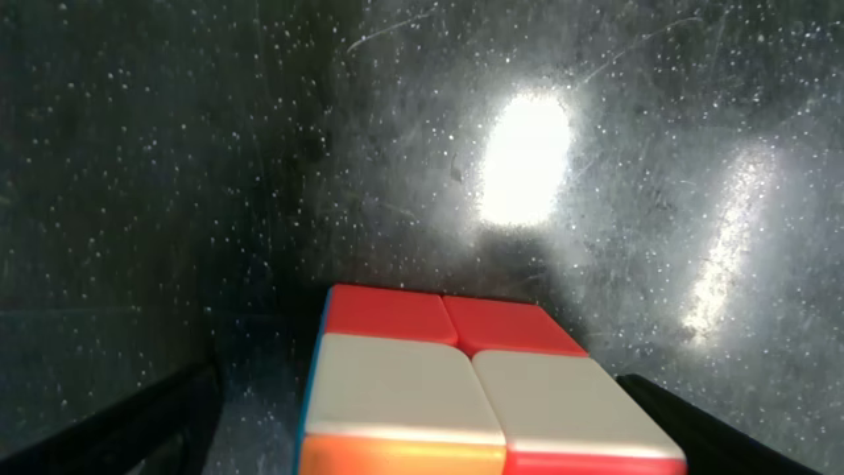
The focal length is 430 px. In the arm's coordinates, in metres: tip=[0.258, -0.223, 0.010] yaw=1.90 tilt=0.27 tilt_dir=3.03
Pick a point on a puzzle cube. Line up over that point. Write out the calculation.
Puzzle cube: pixel (454, 376)
Spot straight below the gripper: (417, 355)
Error right in the picture ≈ 0.002 m
Error up in the picture ≈ 0.017 m, ignoring height (the point only appears below the landing spot because of the viewpoint)
Picture right, in the arm's axes = (cos(yaw), sin(yaw)) = (cos(1.90), sin(1.90)) = (-0.323, 0.946)
Picture up, in the arm's axes = (-sin(yaw), cos(yaw)) = (-0.946, -0.323)
Move = error right × picture right + error up × picture up = 0.002 × (-0.323, 0.946) + 0.017 × (-0.946, -0.323) = (-0.017, -0.004) m
Target = tip + move = (0.258, -0.223) + (-0.017, -0.004) = (0.241, -0.227) m
Distance to move = √((-0.017)² + (-0.004)²) = 0.017 m
Lined up already (within 0.02 m)? 0.017 < 0.02, so yes
